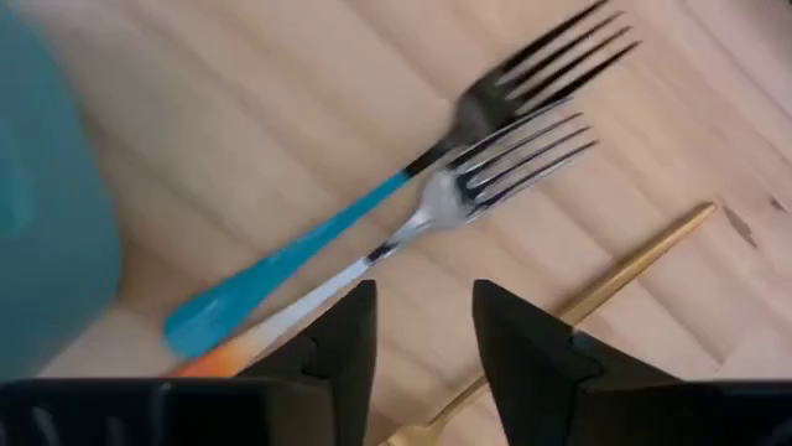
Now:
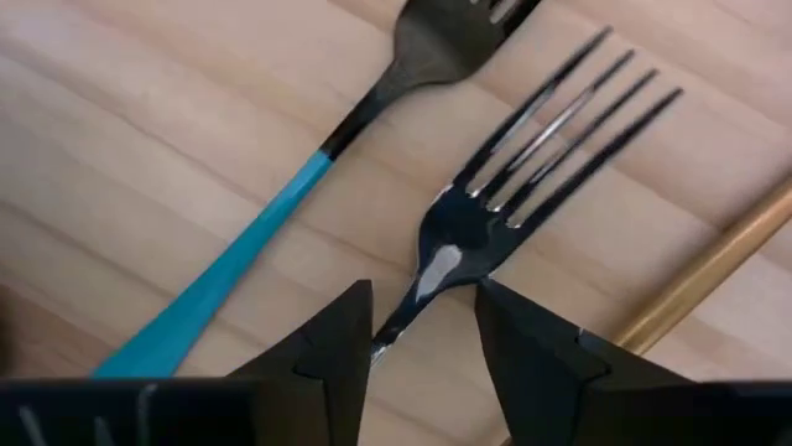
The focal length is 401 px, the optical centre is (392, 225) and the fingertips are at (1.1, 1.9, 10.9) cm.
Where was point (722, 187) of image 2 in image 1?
[622, 237]
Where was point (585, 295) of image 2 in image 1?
[537, 288]
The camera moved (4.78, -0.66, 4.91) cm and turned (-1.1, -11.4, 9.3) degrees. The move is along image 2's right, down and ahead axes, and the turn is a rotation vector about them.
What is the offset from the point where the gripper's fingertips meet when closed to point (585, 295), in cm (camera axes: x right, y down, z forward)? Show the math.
Match in image 1: (537, 288)
Lens distortion: small
With the camera's turn undone = (537, 288) rotated by (1.1, 11.4, -9.3) degrees = (644, 253)
Parallax in x = 644 - 585 = 59 px
Pixels from centre = 644 - 392 = 252 px
Depth = (focal length * move right - pixels from centre * move ahead) / parallax = (401 * 4.78 - 252 * 4.91) / 59 = (1916.78 - 1237.32) / 59 = 679.46 / 59 = 11.5 cm
Right of the camera = (x - centre x) * depth / focal length = (585 - 392) * 11.5 / 401 = 5.5 cm
Down from the camera = (y - centre y) * depth / focal length = (295 - 225) * 11.5 / 401 = 2.0 cm
From the fingertips = (right, down, depth) - fingertips = (5.5, 2.0, 11.5) - (1.1, 1.9, 10.9) = (4.4, 0.1, 0.6) cm
Between the fingers? maybe
